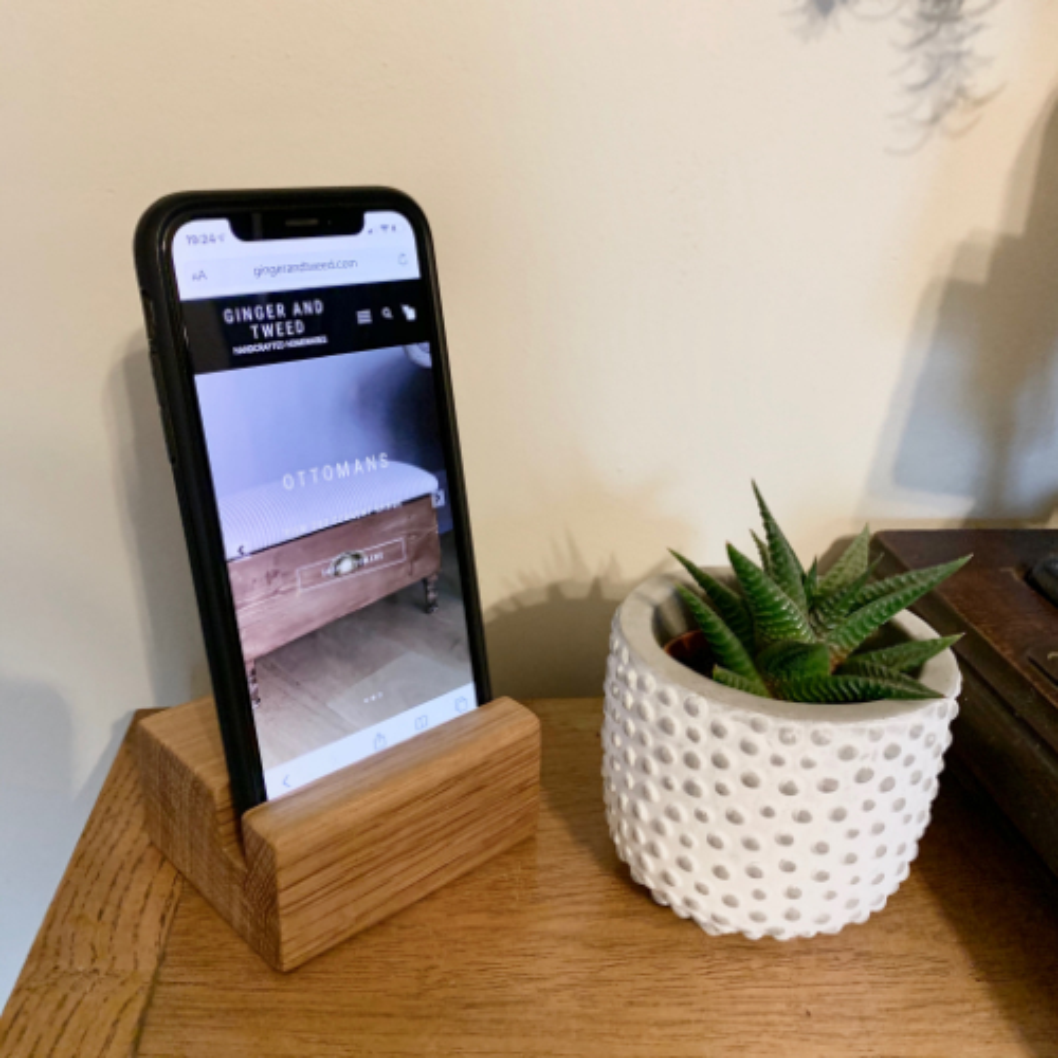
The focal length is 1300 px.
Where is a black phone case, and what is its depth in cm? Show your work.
Position in the image: (197, 455)
Endpoints: (252, 193), (265, 798)
Apparent size = sqrt((265 - 252)^2 + (798 - 193)^2) = 605 px
Real size: about 13.2 cm
Distance = focal length * real size / apparent size = 1300 * 13.2 / 605 = 28.4 cm
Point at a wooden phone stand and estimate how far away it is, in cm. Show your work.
Position in the image: (337, 826)
Endpoints: (155, 843), (536, 800)
Apparent size = sqrt((536 - 155)^2 + (843 - 800)^2) = 383 px
Real size: about 9.0 cm
Distance = focal length * real size / apparent size = 1300 * 9.0 / 383 = 30.5 cm
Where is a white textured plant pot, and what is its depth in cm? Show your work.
Position in the image: (760, 783)
Endpoints: (604, 724), (917, 847)
Apparent size = sqrt((917 - 604)^2 + (847 - 724)^2) = 336 px
Real size: about 7.5 cm
Distance = focal length * real size / apparent size = 1300 * 7.5 / 336 = 29.0 cm
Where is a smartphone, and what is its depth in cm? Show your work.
Position in the image: (314, 472)
Endpoints: (276, 193), (356, 760)
Apparent size = sqrt((356 - 276)^2 + (760 - 193)^2) = 573 px
Real size: about 13.4 cm
Distance = focal length * real size / apparent size = 1300 * 13.4 / 573 = 30.4 cm
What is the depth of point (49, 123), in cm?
32.7
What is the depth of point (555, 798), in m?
0.355
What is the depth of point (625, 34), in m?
0.337
